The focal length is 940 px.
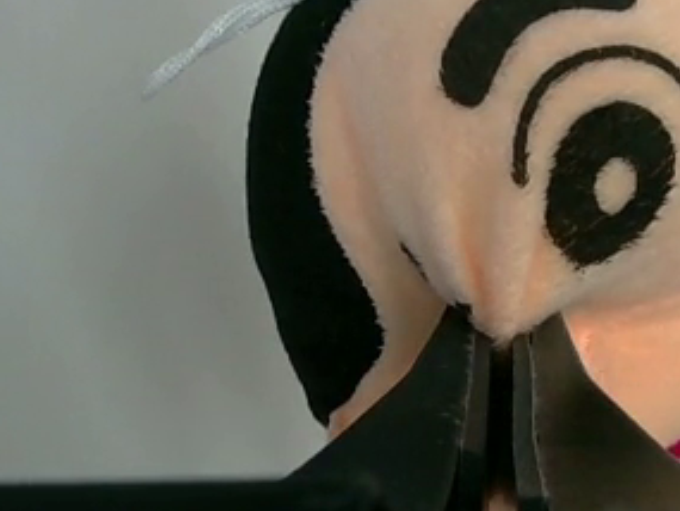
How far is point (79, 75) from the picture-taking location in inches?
23.02

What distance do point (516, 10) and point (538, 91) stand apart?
0.012 m

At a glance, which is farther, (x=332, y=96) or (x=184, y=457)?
(x=184, y=457)

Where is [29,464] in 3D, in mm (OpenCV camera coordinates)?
(-159, 108, 524)

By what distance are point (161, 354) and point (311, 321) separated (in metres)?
0.410

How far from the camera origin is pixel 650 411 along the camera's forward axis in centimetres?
15.7

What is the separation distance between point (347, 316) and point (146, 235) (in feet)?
1.421

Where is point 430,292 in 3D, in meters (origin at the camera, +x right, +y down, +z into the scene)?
(0.013, 0.005, 0.134)

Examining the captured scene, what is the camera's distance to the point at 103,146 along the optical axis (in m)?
0.574

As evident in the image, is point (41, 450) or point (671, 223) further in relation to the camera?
point (41, 450)

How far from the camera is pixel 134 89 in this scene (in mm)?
587

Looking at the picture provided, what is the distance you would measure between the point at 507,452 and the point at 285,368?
1.478 ft

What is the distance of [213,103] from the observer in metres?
0.590

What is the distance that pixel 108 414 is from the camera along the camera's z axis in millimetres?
535

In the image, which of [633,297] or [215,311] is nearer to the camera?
[633,297]

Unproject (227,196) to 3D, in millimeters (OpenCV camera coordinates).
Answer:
(-65, -36, 575)

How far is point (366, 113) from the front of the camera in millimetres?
133

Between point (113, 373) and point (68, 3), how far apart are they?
23.0cm

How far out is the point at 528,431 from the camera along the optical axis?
0.293 ft

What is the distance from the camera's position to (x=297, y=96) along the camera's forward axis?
0.478 feet
